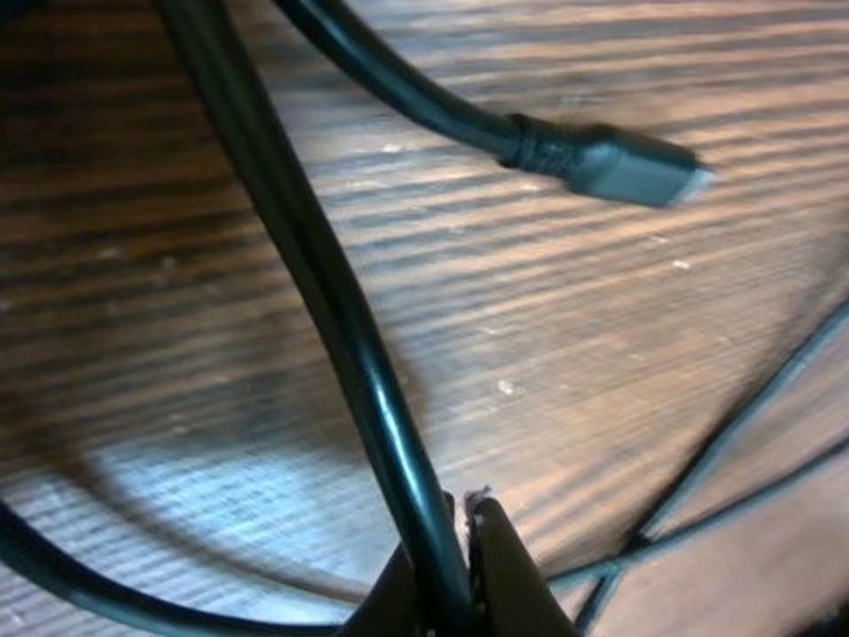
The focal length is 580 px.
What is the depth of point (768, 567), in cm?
22.8
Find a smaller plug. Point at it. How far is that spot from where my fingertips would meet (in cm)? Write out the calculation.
Where the fingertips would meet: pixel (464, 523), depth ≈ 9.5 cm
Smaller plug: pixel (616, 165), depth ≈ 8.9 cm
Forward = object depth - fingertip depth = 8.9 - 9.5 = -0.6 cm
Right of the fingertips ≈ 2.4 cm
Down from the fingertips ≈ -5.8 cm
Total distance = √(forward² + right² + down²) = √((-0.6)² + 2.4² + (-5.8)²) = 6.3 cm
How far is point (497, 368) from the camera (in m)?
0.10
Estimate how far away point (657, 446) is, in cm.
14.3
